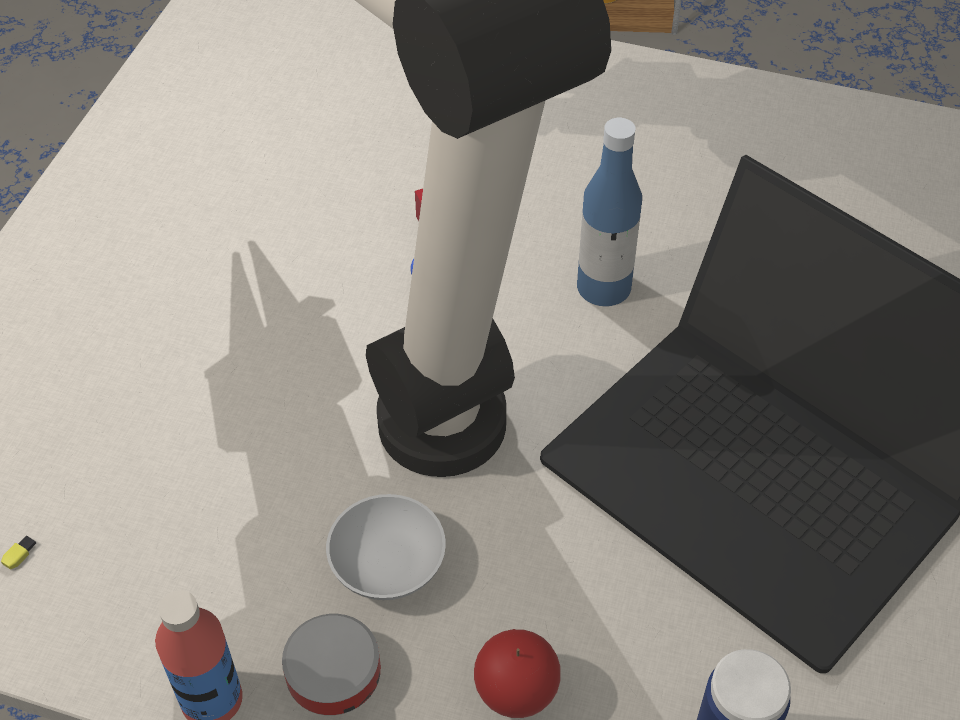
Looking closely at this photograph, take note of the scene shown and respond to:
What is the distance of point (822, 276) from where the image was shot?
1.328 meters

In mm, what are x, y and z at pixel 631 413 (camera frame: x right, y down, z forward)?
(153, 54, 1396)

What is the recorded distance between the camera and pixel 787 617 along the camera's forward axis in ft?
4.112

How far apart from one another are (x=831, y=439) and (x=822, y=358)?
83mm

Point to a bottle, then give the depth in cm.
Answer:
(610, 220), 139.5 cm

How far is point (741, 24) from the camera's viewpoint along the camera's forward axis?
9.027ft

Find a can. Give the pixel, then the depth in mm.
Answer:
[331,664], 1202 mm

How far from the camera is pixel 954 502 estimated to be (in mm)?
1323

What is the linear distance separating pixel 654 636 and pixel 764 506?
0.571ft

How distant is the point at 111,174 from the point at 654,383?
2.276 ft

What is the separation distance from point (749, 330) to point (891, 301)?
16.4 centimetres

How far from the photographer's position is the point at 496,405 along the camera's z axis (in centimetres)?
137.4

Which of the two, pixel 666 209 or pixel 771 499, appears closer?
pixel 771 499

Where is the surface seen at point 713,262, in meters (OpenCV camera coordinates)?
(0.238, -0.099, 1.407)

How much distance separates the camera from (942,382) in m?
1.284

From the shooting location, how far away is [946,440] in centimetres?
130.4

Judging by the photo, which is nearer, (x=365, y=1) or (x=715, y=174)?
(x=365, y=1)

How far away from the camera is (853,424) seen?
1366 millimetres
